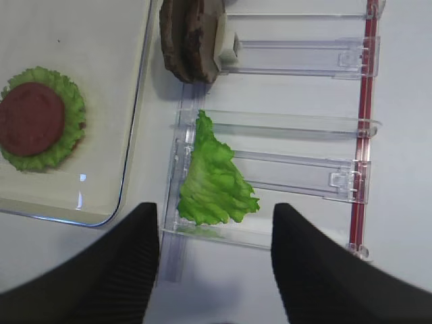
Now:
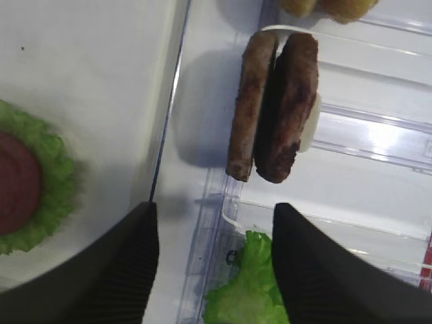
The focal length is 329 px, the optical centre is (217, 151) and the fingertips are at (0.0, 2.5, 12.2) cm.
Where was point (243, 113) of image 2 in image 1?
[163, 15]
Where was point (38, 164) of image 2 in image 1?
[61, 103]
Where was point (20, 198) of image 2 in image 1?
[50, 125]
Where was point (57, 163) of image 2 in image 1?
[73, 101]
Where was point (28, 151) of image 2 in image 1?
[57, 96]
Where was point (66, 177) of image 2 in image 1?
[79, 109]
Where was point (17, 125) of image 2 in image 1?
[51, 80]
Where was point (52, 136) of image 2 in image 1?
[70, 83]
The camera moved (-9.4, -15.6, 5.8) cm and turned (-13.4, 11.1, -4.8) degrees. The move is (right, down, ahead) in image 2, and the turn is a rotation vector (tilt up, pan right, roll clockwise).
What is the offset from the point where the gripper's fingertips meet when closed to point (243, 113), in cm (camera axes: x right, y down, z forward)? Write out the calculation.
Same point in image 1: (163, 15)
Lens distortion: small
Corrected for the turn = (163, 15) rotated by (13.4, -11.1, 4.8) degrees = (99, -106)
Shift in y = -106 - 113 = -219 px
Pixels from centre = -106 - 151 = -257 px
Depth = (focal length × move down - pixels from centre × move ahead) / shift = (329 × (-15.6) - (-257) × 5.8) / (-219) = (-5132.4 - (-1490.6)) / (-219) = -3641.8 / (-219) = 16.6 cm
Right of the camera = (x - centre x) × depth / focal length = (243 - 217) × 16.6 / 329 = 1.3 cm
Down from the camera = (y - centre y) × depth / focal length = (113 - 151) × 16.6 / 329 = -1.9 cm
From the fingertips = (right, down, depth) - fingertips = (1.3, -1.9, 16.6) - (0.0, 2.5, 12.2) = (1.3, -4.4, 4.4) cm
Is that point where the fingertips would close? no
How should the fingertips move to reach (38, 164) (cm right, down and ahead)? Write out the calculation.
Same point in image 1: (61, 103)
Lens distortion: small
Corrected for the turn = (61, 103) rotated by (13.4, -11.1, 4.8) degrees = (-33, -11)
Shift in y = -11 - 164 = -175 px
Pixels from centre = -11 - 151 = -162 px
Depth = (focal length × move down - pixels from centre × move ahead) / shift = (329 × (-15.6) - (-162) × 5.8) / (-175) = (-5132.4 - (-939.6)) / (-175) = -4192.8 / (-175) = 24.0 cm
Right of the camera = (x - centre x) × depth / focal length = (38 - 217) × 24.0 / 329 = -13.1 cm
Down from the camera = (y - centre y) × depth / focal length = (164 - 151) × 24.0 / 329 = 0.9 cm
From the fingertips = (right, down, depth) - fingertips = (-13.1, 0.9, 24.0) - (0.0, 2.5, 12.2) = (-13.1, -1.6, 11.8) cm
Is that point where the fingertips would close? no
